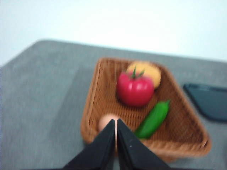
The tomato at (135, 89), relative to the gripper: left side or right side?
right
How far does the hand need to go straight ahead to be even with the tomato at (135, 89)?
approx. 20.0cm
